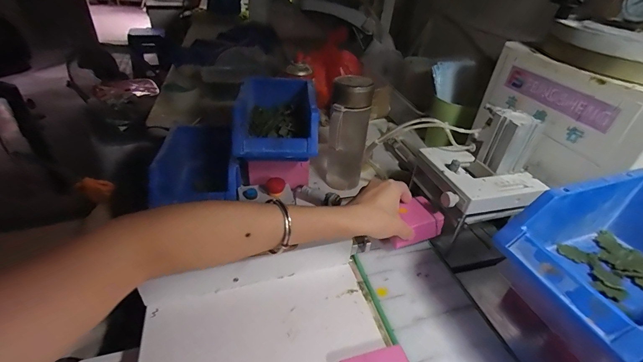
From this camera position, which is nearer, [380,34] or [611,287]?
[611,287]

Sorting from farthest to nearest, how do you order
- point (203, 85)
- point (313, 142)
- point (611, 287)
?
point (203, 85)
point (313, 142)
point (611, 287)

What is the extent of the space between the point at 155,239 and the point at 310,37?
945 millimetres

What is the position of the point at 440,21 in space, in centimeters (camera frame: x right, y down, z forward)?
(41.7, -55.9, 111.0)

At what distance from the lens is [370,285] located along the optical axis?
0.402m

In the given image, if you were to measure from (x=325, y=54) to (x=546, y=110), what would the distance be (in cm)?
47.6

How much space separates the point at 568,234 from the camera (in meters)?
0.329

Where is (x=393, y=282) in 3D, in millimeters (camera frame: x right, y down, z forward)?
(92, 130, 406)

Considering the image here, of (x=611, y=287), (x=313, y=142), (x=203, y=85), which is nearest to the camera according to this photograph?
(x=611, y=287)

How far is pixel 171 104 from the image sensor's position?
791mm

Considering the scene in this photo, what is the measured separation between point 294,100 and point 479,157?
0.307 m

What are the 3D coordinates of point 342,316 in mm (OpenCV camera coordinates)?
(25, 159, 373)

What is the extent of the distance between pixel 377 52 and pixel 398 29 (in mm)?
375

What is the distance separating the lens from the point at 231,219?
11.06 inches

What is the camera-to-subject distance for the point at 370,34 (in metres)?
0.943

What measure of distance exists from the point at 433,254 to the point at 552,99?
26.5 centimetres

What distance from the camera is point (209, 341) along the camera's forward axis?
0.344 meters

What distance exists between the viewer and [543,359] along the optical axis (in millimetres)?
357

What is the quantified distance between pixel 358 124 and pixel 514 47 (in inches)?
10.05

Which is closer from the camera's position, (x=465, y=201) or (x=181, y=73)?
(x=465, y=201)

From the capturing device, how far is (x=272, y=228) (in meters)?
0.300

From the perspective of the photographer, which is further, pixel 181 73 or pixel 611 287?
pixel 181 73

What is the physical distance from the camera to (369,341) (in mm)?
350
